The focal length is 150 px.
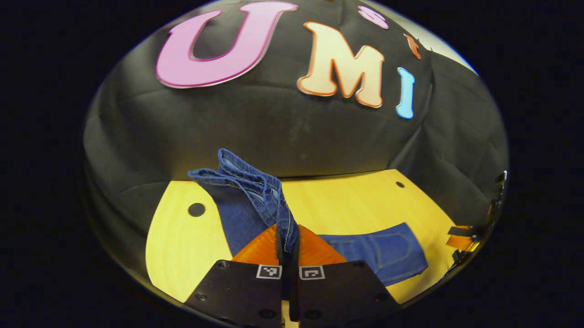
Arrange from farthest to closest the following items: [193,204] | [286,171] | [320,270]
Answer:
[286,171] > [193,204] > [320,270]

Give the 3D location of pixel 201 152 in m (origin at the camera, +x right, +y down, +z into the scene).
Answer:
(-0.249, -0.044, 0.345)

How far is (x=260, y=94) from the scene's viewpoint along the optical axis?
11.39 inches

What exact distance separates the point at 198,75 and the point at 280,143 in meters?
0.300

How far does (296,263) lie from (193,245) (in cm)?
31.0

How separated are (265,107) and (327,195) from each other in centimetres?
34.8

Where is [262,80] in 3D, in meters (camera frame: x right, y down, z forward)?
(-0.067, -0.219, 0.269)

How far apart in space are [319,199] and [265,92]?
37.2 centimetres

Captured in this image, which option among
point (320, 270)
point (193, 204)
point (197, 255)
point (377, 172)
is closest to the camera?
point (320, 270)

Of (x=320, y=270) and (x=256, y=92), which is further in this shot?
(x=256, y=92)

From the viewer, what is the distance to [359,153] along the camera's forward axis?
1.599 feet

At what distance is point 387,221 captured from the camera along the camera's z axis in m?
0.377

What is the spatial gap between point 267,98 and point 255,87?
0.140 ft

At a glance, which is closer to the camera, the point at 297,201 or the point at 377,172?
the point at 297,201

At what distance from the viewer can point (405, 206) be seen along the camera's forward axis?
442 millimetres

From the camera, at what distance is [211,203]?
1.186ft

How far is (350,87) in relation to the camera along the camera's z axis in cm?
32.9

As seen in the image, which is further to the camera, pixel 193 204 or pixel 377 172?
pixel 377 172

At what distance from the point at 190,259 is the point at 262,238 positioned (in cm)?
26.9

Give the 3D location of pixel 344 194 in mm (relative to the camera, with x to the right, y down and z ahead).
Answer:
(179, 109, 468)

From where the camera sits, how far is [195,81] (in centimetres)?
22.0

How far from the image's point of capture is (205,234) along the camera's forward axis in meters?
0.268

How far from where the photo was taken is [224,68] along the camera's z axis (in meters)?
0.223
